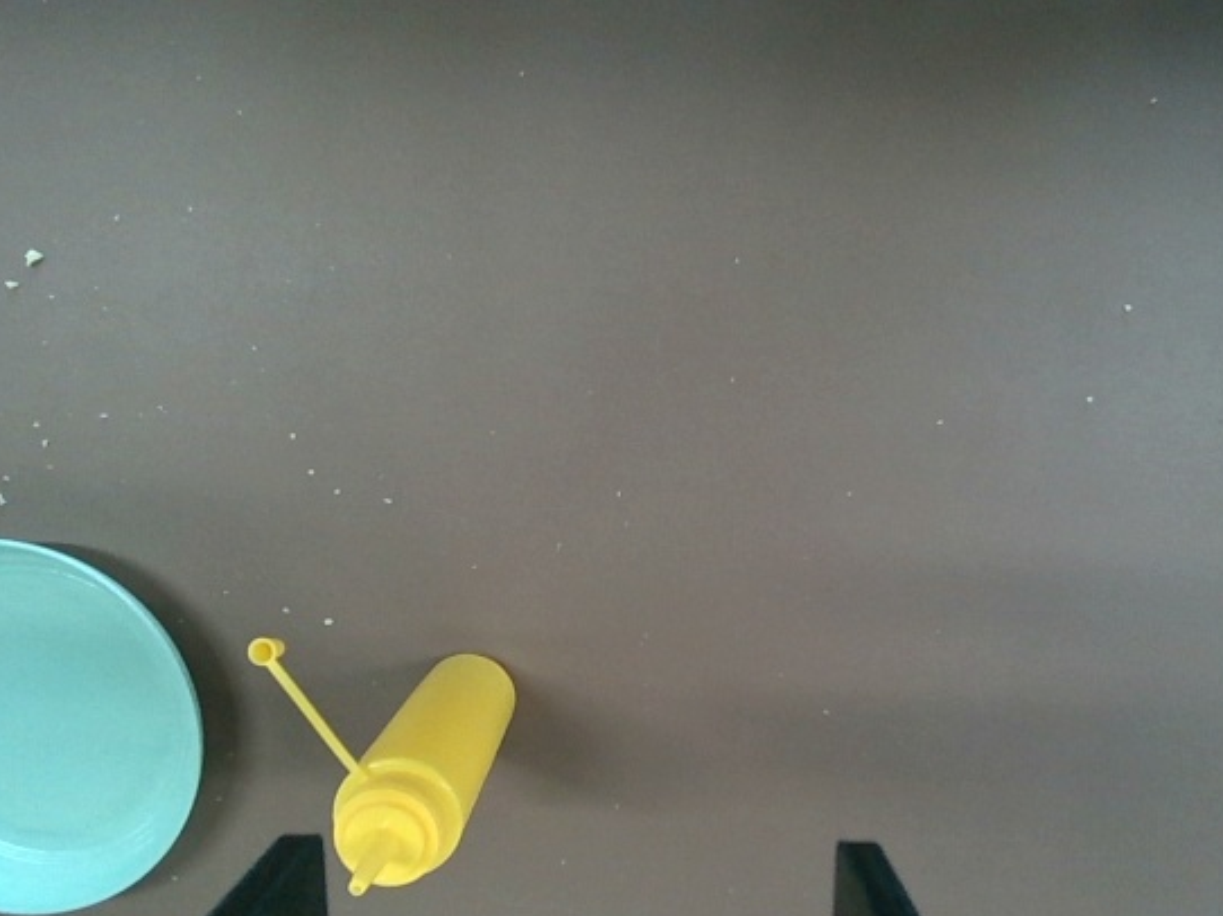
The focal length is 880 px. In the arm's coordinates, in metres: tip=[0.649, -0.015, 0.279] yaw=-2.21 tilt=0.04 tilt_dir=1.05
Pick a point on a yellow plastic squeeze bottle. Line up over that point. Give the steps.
Yellow plastic squeeze bottle: pixel (407, 797)
Where the gripper would land: (640, 595)
Gap right in the picture ≈ -0.076 m
Gap up in the picture ≈ -0.042 m
Picture right, in the arm's axes = (cos(yaw), sin(yaw)) = (cos(-2.21), sin(-2.21)) = (-0.597, -0.803)
Picture up, in the arm's axes = (-sin(yaw), cos(yaw)) = (0.803, -0.597)
Move = gap right × picture right + gap up × picture up = -0.076 × (-0.597, -0.803) + (-0.042) × (0.803, -0.597) = (0.012, 0.086) m
Goal = tip + move = (0.649, -0.015) + (0.012, 0.086) = (0.661, 0.071) m
Length of the move = √(0.012² + 0.086²) = 0.087 m
Already lined up (within 0.02 m)? 0.087 ≥ 0.02, so no
